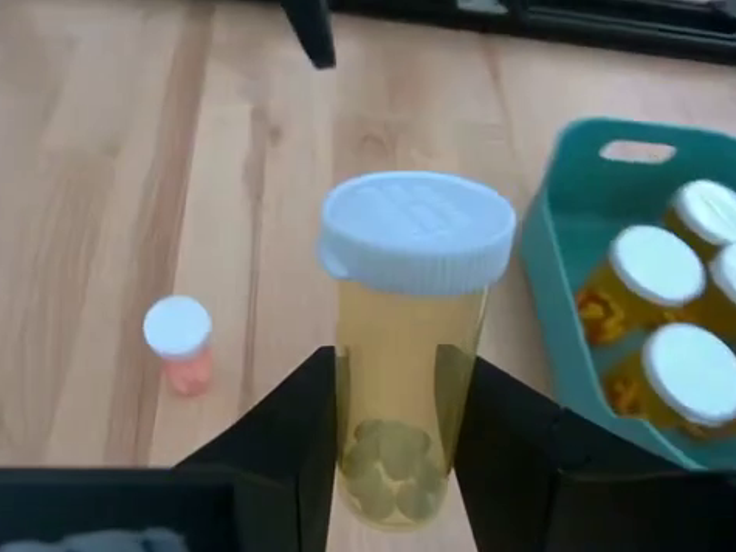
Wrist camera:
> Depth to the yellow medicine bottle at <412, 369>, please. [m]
Roughly 0.068 m from the viewpoint.
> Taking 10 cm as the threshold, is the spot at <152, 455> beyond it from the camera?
Yes
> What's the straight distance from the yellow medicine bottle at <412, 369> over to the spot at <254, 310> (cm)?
Straight line: 22.0 cm.
